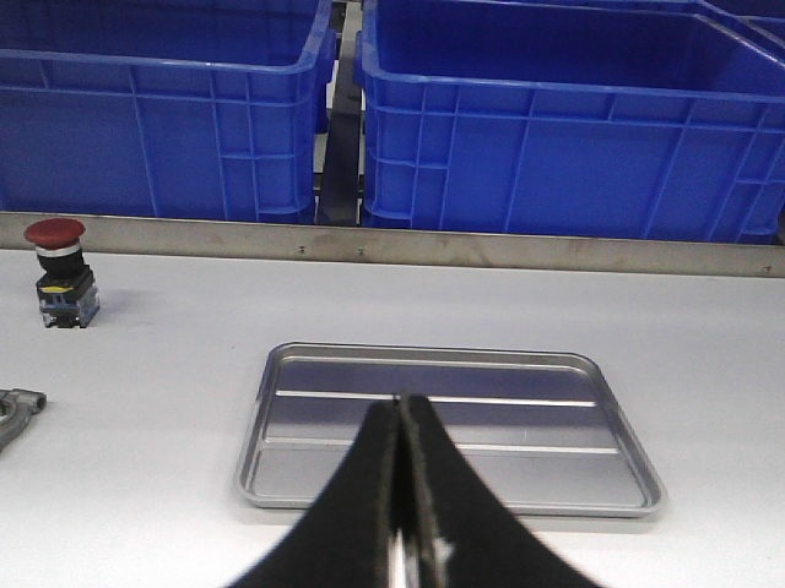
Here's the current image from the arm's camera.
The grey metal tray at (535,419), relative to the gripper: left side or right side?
For alignment with the grey metal tray at (535,419), the direction of travel is right.
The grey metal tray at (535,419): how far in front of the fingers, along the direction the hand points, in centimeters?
To be level with the grey metal tray at (535,419), the gripper must still advance 24.2 cm.
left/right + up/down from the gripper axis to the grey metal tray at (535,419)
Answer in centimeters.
The in-plane displacement from the gripper axis to the grey metal tray at (535,419) amounts to 9.1 cm to the right and 15.4 cm down.
